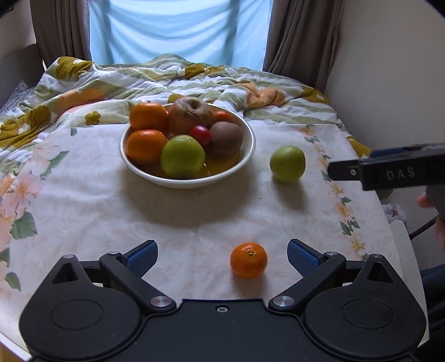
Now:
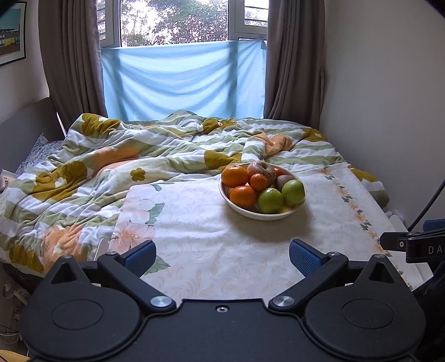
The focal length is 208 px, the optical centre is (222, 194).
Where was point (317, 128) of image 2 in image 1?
[321, 90]
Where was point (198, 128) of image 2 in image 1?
[179, 72]
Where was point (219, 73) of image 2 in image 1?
[217, 19]
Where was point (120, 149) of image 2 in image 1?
[85, 92]
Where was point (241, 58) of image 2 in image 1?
[244, 5]
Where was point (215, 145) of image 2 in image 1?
[191, 90]
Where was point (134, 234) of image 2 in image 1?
[26, 188]
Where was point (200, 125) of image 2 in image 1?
[182, 69]
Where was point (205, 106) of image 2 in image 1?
[198, 52]
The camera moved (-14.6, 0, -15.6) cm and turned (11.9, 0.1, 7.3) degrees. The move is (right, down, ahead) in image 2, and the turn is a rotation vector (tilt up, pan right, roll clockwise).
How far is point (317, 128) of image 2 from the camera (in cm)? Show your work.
Match in image 1: (321, 90)
Lens distortion: too large to triangulate
Depth by eye ≈ 143.6 cm
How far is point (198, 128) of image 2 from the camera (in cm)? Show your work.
Match in image 1: (179, 72)
Lens distortion: too large to triangulate
Depth by eye ≈ 117.8 cm
